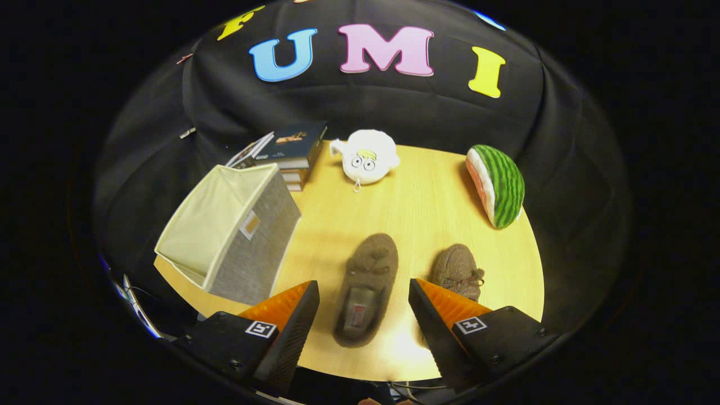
1. Does the table located at x=416, y=208 appear deeper in the image than the storage box located at x=233, y=233? (Y/N)
Y.
2. Range to the point at x=387, y=212?
About 448 mm.
3. Measure the table located at x=416, y=208 to the storage box located at x=233, y=233, straight line.
About 399 mm.
4. How distant is the point at x=280, y=111 from the point at x=503, y=143?
About 1133 mm.
5. What's the depth of the point at x=443, y=101 in this frame?
About 599 mm.
6. Can you tell how far the point at x=451, y=256 is from the camera?
About 294 mm.
7. Let me know the depth of the point at x=503, y=143.
About 696 mm.
